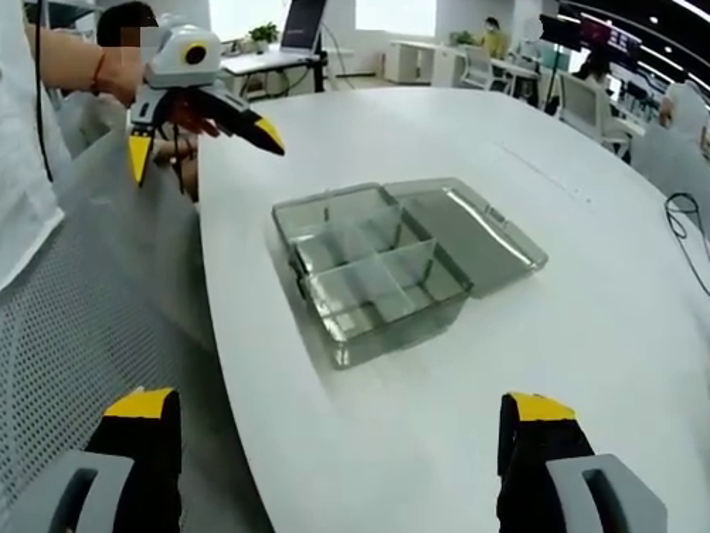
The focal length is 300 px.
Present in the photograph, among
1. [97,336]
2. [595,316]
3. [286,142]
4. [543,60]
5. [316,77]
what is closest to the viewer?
[97,336]

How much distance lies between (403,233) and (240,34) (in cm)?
503.0

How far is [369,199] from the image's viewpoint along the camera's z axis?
315mm

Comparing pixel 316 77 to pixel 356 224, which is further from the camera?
pixel 316 77

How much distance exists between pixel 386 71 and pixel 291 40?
4.395m

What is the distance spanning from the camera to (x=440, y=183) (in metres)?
0.352

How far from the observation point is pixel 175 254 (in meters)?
0.278

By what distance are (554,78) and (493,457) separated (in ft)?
13.769

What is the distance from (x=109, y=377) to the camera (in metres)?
0.125

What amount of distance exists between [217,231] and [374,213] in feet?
0.613

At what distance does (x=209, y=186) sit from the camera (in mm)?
399

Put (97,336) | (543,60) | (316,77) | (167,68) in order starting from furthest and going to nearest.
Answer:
(543,60) > (316,77) > (167,68) > (97,336)

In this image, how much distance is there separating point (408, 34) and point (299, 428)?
5.811m

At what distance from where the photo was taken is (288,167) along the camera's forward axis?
0.435 m

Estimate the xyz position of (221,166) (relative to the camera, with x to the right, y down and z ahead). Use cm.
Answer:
(-22.0, -16.6, 44.4)

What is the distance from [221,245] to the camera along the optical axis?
307mm

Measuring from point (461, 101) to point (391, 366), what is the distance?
908 mm

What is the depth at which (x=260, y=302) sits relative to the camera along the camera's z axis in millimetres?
256

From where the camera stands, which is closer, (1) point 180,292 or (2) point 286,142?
(1) point 180,292

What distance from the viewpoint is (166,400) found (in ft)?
0.287

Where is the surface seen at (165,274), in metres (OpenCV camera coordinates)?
(-0.181, 0.008, 0.246)

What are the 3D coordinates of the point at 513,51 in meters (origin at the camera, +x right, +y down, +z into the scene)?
(2.307, -3.032, 3.011)
